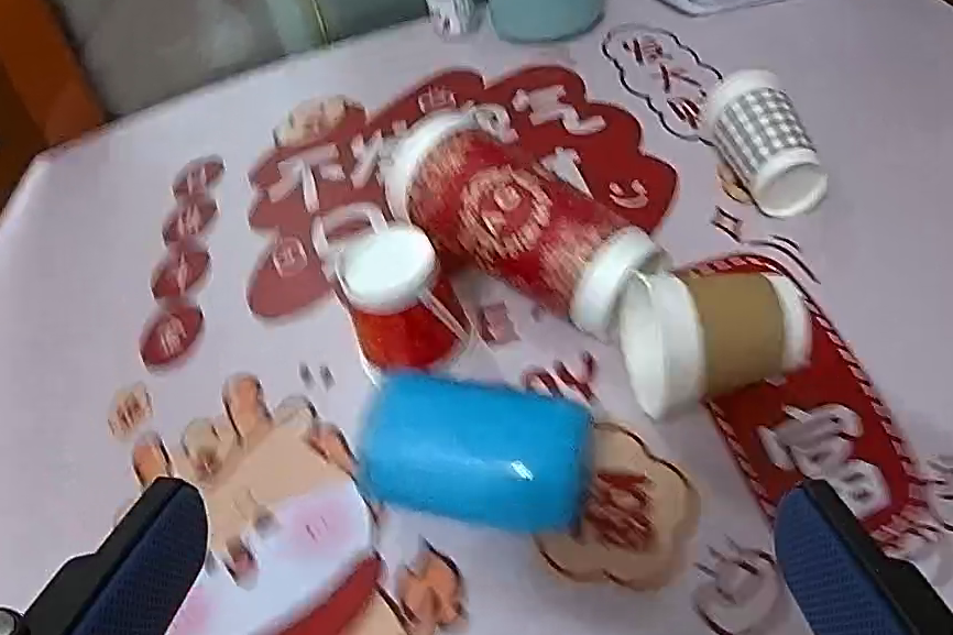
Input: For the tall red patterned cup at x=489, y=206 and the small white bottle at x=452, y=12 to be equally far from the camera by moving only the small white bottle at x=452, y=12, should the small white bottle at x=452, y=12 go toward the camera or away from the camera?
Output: toward the camera
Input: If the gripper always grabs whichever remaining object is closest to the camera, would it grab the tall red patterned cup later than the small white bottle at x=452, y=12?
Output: no
